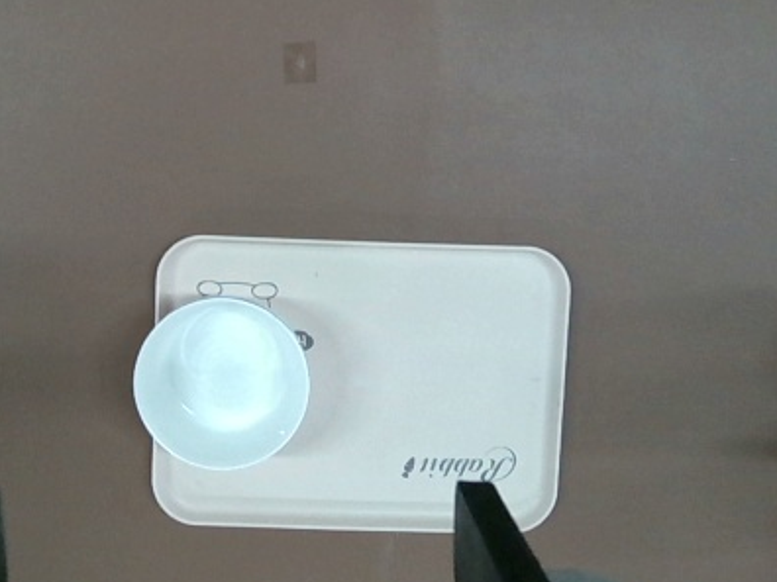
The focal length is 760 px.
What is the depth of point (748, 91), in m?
0.558
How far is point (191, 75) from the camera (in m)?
0.556
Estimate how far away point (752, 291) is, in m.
0.568
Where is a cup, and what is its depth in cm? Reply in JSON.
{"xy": [220, 365], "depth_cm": 55.4}
